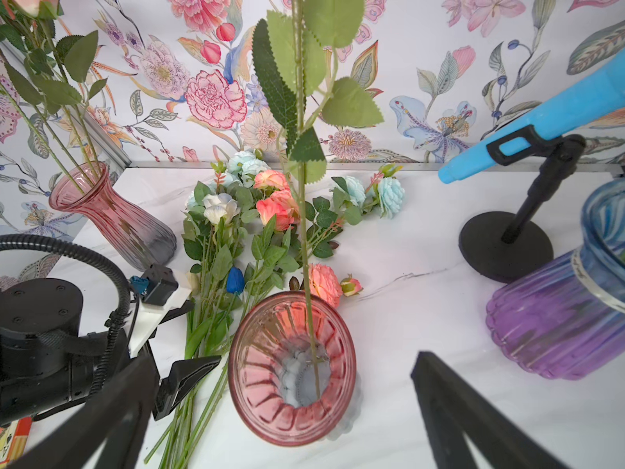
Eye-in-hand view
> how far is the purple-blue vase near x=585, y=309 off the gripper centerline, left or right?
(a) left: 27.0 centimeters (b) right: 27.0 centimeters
b
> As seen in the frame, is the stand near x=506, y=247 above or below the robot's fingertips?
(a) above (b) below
a
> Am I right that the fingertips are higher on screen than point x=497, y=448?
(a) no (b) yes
b
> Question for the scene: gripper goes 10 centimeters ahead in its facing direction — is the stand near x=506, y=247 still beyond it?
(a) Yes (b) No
a
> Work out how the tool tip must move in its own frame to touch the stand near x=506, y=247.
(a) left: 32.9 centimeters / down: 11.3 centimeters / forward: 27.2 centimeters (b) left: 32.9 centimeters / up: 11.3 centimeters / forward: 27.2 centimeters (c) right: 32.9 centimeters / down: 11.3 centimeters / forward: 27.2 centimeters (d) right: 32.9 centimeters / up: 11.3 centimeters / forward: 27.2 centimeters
c
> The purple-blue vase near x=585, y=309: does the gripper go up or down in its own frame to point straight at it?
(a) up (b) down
b
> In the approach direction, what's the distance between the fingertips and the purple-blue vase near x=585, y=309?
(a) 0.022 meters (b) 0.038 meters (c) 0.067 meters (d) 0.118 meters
d
